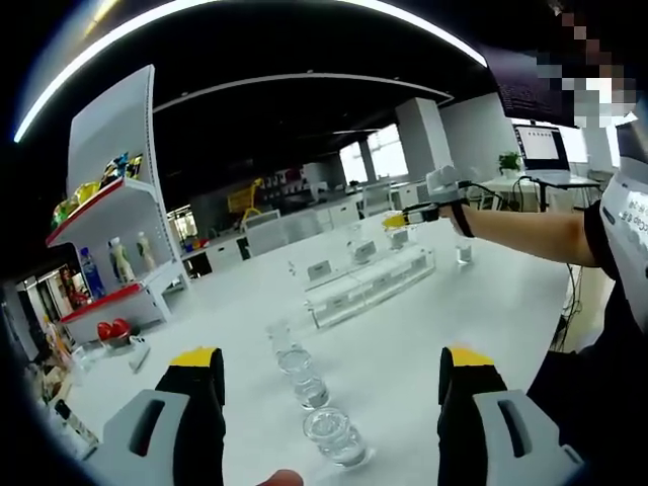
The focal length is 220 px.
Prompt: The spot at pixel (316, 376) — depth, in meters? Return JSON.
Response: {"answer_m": 0.226}

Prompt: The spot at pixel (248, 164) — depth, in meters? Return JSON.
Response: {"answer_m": 4.618}

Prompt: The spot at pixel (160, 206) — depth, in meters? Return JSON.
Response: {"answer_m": 0.774}

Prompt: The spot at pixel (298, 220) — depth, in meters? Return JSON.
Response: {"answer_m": 1.301}

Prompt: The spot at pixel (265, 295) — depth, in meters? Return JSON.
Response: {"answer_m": 0.629}

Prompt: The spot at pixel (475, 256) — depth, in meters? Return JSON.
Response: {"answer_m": 0.507}

